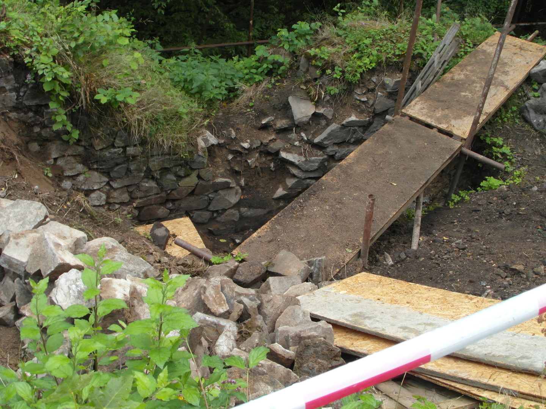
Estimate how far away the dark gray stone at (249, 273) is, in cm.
327.1
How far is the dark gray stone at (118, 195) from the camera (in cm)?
447.7
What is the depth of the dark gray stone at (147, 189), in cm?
457.0
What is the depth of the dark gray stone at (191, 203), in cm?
493.8
